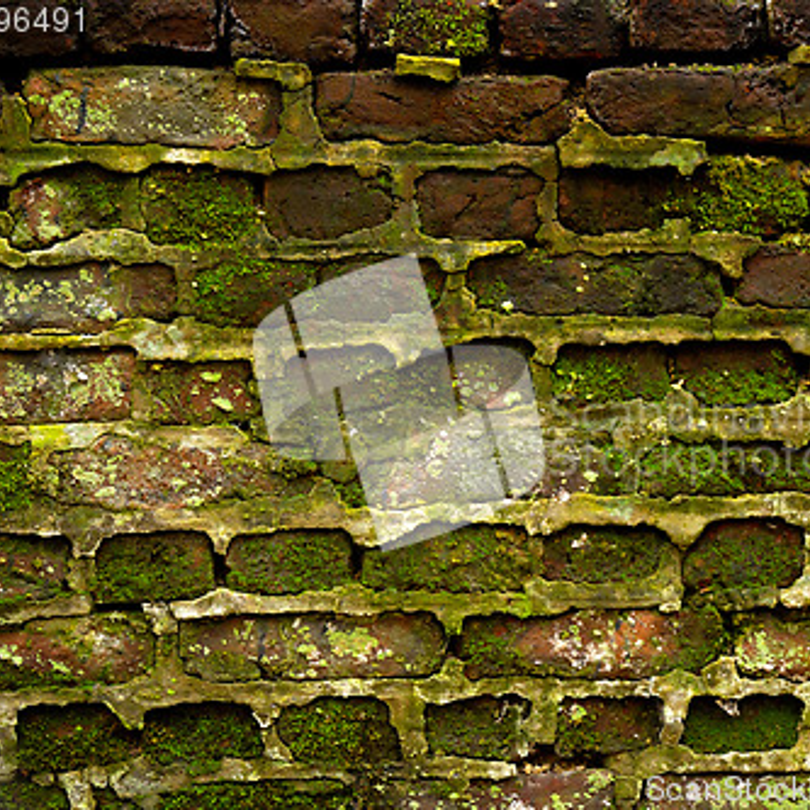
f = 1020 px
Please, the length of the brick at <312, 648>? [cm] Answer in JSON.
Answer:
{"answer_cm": 21.0}
